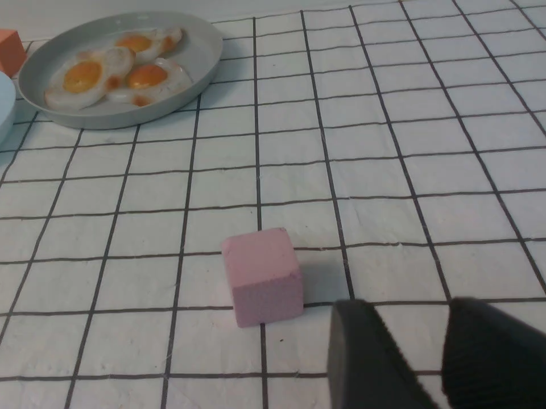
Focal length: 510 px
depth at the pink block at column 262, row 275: 24.7 centimetres
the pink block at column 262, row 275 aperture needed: 3.4 centimetres
